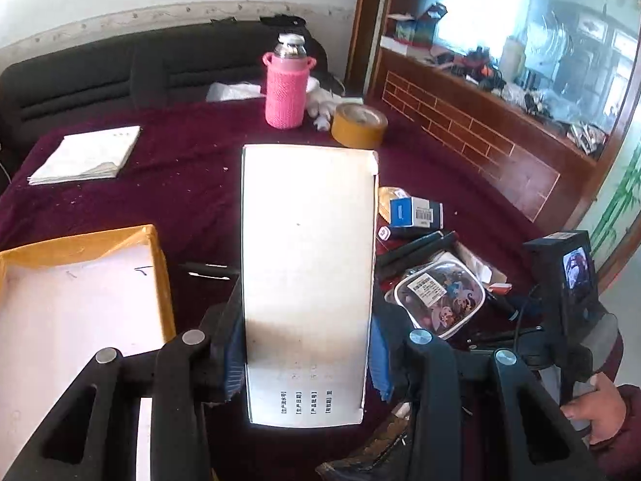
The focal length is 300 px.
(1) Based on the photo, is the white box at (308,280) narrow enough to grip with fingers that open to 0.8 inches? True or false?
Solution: false
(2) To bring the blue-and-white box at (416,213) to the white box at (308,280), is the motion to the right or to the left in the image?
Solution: left
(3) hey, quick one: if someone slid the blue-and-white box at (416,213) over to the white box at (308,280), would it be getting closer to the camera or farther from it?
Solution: closer
